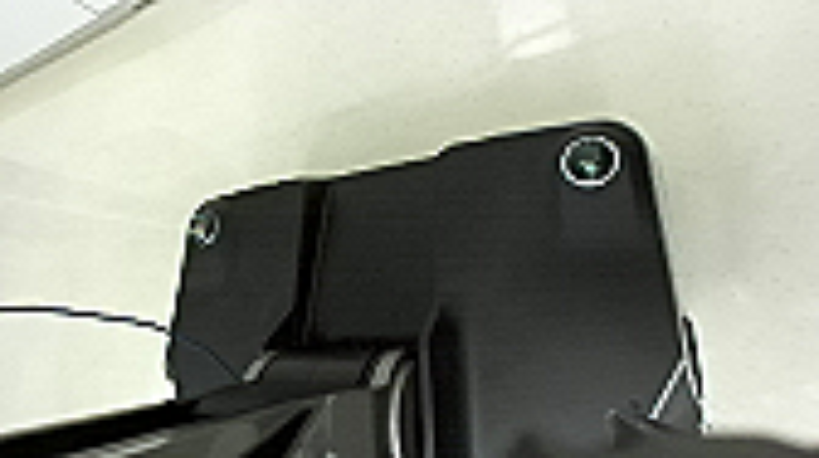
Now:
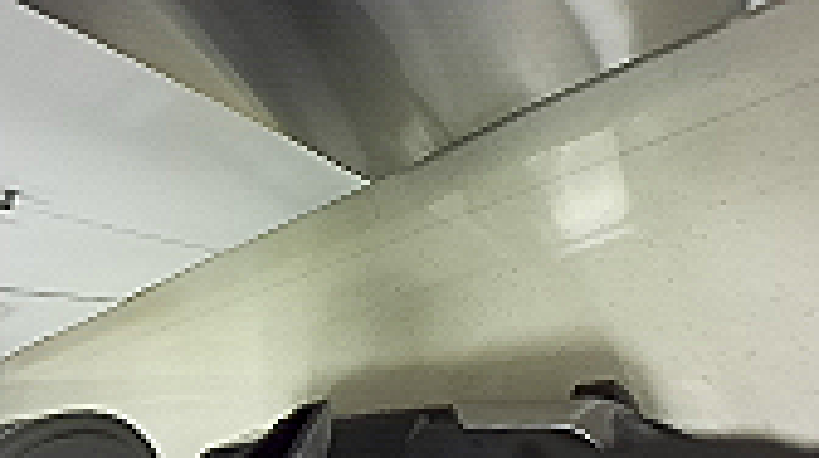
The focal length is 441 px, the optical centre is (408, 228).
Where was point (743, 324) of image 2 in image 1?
[742, 116]
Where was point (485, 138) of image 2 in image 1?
out of view
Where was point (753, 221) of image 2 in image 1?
[770, 25]
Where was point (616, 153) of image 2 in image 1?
out of view
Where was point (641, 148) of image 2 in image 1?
out of view
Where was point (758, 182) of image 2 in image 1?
out of view
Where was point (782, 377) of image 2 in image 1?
[768, 159]
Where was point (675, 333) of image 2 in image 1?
[678, 126]
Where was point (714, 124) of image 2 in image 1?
out of view
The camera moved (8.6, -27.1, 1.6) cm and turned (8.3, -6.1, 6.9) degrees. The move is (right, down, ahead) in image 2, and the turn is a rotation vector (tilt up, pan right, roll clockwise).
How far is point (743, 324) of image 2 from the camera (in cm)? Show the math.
In image 1: (742, 116)
Lens distortion: small
With the camera's turn undone = (742, 116) rotated by (-8.3, 6.1, -6.9) degrees = (796, 131)
Disparity in y = 131 − 324 = -193 px
Pixels from centre = 131 − 228 = -97 px
Depth = (focal length × move down − pixels from centre × move ahead) ÷ disparity = (441 × (-27.1) − (-97) × 1.6) ÷ (-193) = (-11951.1 − (-155.2)) ÷ (-193) = -11795.9 ÷ (-193) = 61.1 cm
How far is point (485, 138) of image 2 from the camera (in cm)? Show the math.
In image 1: out of view, so can't triangulate
Depth ≈ 87.8 cm
